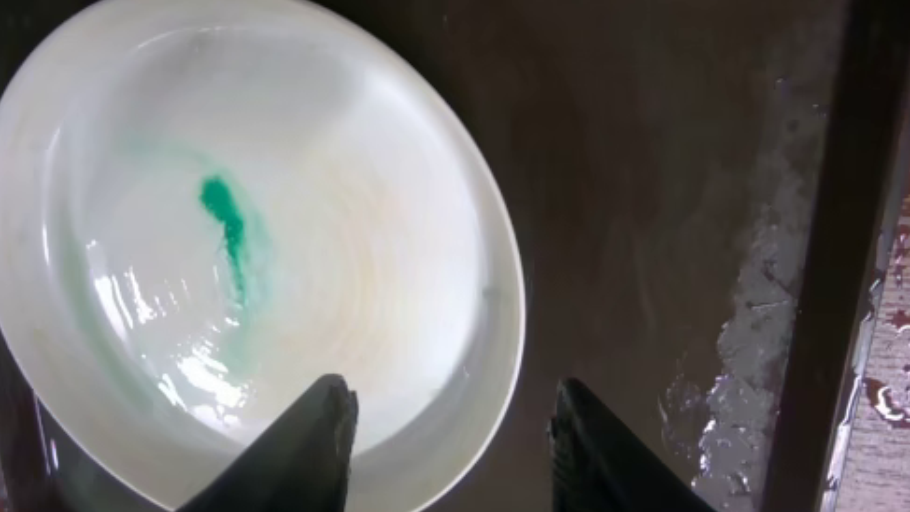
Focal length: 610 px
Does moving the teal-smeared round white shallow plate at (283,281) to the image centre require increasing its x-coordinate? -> Yes.
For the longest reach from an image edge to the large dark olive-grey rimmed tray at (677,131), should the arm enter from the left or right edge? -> Left.
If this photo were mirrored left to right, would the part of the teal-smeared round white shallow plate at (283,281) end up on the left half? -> No.
